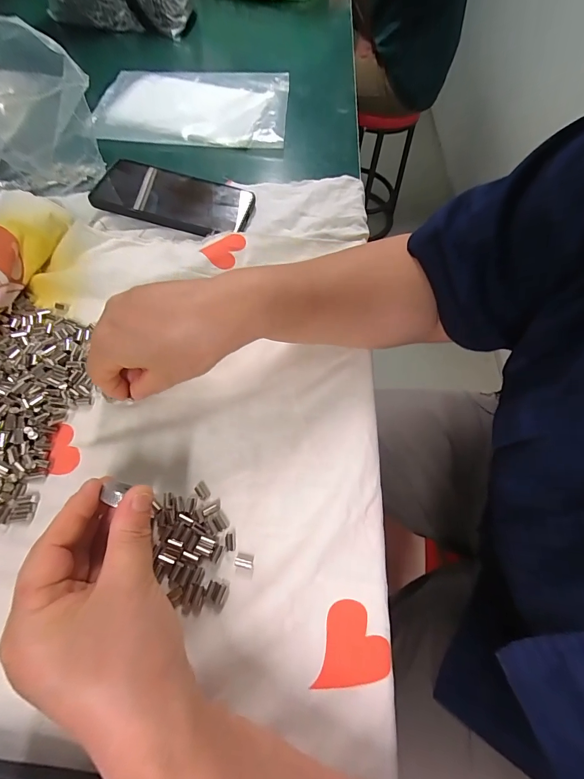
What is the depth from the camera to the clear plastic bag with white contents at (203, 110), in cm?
48.2
